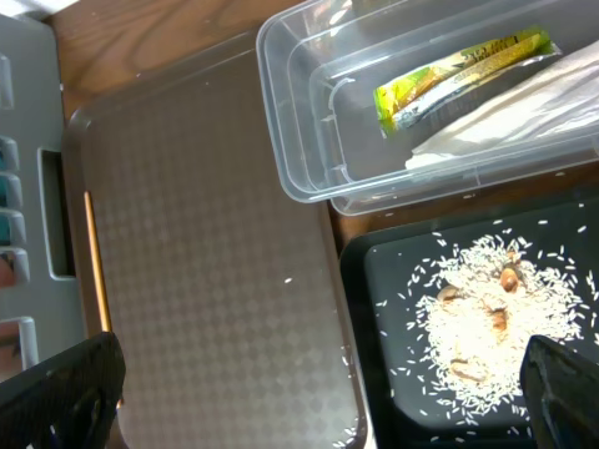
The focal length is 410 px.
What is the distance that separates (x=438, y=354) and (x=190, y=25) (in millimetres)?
400

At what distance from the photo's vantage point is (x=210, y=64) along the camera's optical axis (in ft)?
1.346

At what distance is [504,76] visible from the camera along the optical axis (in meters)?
0.292

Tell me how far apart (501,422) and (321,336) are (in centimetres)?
15.4

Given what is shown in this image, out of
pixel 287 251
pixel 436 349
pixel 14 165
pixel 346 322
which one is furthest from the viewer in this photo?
pixel 14 165

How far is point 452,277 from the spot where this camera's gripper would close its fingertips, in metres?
0.251

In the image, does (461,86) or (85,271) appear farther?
(85,271)

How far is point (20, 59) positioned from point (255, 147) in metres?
0.300

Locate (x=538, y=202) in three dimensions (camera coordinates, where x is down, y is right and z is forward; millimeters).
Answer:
(-16, 180, 295)

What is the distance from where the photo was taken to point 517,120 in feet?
0.904

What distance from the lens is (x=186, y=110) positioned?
16.60 inches

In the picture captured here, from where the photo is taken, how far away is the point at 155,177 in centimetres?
43.4

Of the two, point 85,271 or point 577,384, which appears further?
point 85,271

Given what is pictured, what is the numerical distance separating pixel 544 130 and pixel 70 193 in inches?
18.79

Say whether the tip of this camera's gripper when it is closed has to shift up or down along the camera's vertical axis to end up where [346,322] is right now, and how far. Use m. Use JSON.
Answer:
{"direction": "down", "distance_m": 0.048}

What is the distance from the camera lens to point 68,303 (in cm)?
45.3

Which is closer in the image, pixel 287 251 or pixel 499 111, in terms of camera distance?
pixel 499 111

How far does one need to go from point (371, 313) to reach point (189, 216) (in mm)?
206

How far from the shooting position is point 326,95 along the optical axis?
1.161 ft

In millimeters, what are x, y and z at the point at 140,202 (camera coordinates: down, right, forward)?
(-23, -170, 441)

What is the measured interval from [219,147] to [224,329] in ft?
0.586

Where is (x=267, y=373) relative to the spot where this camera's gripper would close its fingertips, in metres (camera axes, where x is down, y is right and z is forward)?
(0.104, -0.033, 0.282)

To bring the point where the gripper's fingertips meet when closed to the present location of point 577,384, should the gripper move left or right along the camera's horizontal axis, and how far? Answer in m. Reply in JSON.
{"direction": "right", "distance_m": 0.048}

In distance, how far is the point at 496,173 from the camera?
0.999 ft

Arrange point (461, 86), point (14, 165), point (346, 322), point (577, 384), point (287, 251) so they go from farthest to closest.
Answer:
point (14, 165)
point (287, 251)
point (346, 322)
point (461, 86)
point (577, 384)

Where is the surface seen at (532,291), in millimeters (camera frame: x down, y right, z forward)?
(50, 174, 293)

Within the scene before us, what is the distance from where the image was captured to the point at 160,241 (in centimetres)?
42.9
